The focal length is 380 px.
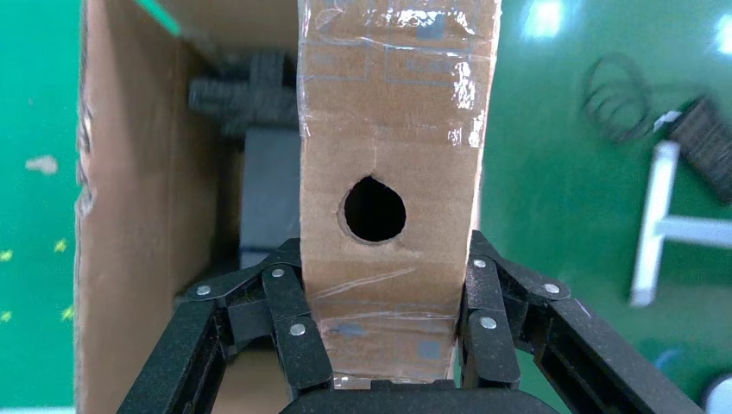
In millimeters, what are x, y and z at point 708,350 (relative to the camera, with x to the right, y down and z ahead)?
(514, 211, 565)

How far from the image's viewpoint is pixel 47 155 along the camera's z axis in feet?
1.459

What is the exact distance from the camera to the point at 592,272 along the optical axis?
0.533 metres

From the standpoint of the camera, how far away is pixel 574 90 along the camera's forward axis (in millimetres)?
497

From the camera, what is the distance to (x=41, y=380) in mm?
474

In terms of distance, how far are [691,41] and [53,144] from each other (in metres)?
0.826

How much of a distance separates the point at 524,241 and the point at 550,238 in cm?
3.8

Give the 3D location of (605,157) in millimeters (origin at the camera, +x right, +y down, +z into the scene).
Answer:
(325, -74, 513)

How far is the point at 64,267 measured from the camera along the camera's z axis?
0.461 meters

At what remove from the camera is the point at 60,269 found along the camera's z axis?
46.1cm

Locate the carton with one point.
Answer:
(130, 216)

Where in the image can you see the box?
[392, 128]

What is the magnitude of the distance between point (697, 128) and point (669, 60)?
0.101 metres

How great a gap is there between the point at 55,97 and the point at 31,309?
26.1 centimetres

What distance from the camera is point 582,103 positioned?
19.68 inches

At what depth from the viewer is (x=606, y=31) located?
49.1 cm
